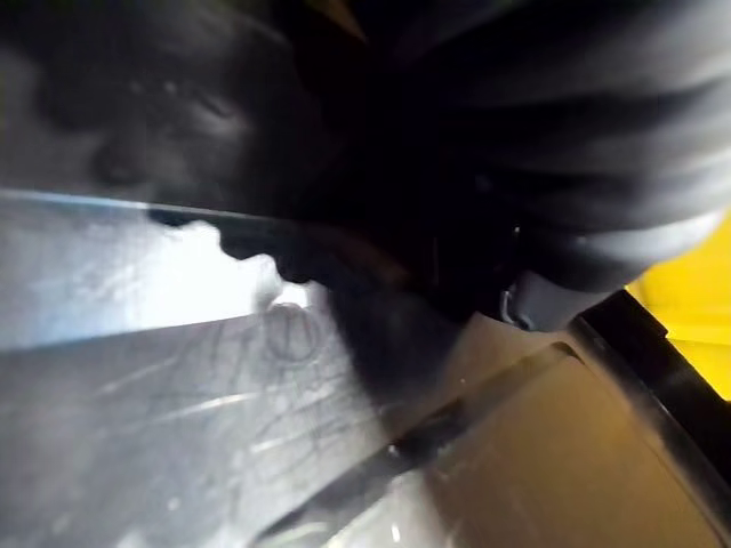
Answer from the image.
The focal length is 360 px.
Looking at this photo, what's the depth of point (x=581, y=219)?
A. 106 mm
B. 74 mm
B. 74 mm
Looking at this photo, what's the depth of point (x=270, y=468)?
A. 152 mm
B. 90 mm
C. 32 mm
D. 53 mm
B. 90 mm
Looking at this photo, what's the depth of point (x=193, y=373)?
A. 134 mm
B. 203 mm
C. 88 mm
C. 88 mm
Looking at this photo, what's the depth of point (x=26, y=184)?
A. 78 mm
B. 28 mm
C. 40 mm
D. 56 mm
A. 78 mm
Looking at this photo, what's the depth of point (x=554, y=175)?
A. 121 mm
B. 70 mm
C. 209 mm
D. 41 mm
B. 70 mm
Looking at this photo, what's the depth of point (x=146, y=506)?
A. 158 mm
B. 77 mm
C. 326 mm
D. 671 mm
B. 77 mm
